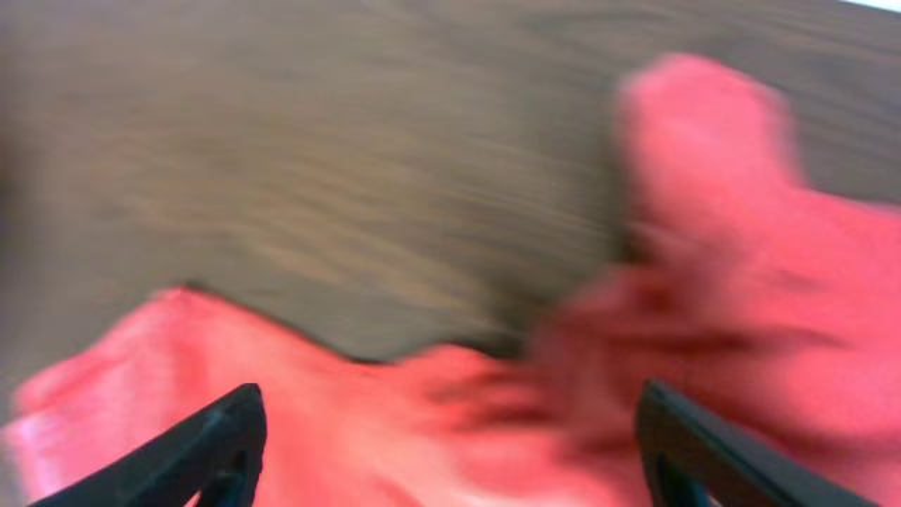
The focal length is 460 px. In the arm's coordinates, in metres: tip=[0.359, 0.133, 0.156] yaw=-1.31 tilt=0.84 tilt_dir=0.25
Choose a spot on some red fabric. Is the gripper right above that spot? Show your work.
Red fabric: pixel (752, 316)
Spot straight below the gripper: (443, 440)
Offset right in the image: about 0.176 m
Offset up in the image: about 0.066 m
Image right, in the arm's axes = (cos(yaw), sin(yaw)) = (cos(-1.31), sin(-1.31)) = (0.258, -0.966)
Image up, in the arm's axes = (-sin(yaw), cos(yaw)) = (0.966, 0.258)
Move = offset right * image right + offset up * image up = 0.176 * (0.258, -0.966) + 0.066 * (0.966, 0.258) = (0.109, -0.153) m
Goal = tip + move = (0.359, 0.133) + (0.109, -0.153) = (0.468, -0.020) m
Distance to move = sqrt(0.109^2 + (-0.153)^2) = 0.188 m
Lined up (within 0.02 m)? 0.188 >= 0.02, so no
